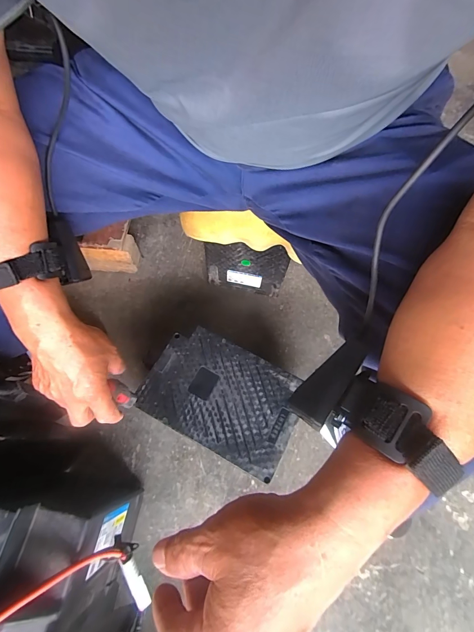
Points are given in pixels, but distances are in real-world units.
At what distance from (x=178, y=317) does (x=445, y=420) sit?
63.8 cm

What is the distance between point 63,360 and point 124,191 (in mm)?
216

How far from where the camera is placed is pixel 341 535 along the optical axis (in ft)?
0.535

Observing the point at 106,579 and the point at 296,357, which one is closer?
the point at 106,579

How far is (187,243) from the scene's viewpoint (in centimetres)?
82.7

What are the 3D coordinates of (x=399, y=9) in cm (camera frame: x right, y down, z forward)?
(7.5, -14.1, 14.4)

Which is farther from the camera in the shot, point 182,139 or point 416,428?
point 182,139

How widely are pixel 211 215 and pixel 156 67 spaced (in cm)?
32.6

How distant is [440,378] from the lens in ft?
0.570

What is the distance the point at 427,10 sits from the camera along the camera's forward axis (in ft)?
0.467

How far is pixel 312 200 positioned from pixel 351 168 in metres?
0.051

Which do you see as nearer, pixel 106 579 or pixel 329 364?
pixel 329 364

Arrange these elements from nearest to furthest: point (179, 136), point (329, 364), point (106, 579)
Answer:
point (329, 364)
point (179, 136)
point (106, 579)

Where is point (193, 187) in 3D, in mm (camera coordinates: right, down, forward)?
(-56, -168, 409)

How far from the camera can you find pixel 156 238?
0.831 meters

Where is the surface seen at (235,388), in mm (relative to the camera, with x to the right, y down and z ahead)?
(-3, 126, 540)

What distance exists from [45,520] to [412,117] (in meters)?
0.595

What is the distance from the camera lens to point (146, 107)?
35.7 centimetres

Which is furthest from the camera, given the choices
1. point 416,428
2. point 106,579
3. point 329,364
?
point 106,579

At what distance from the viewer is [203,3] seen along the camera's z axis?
15.7cm

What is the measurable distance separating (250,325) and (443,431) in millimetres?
587

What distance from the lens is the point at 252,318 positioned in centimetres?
75.8

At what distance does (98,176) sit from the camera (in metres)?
0.371
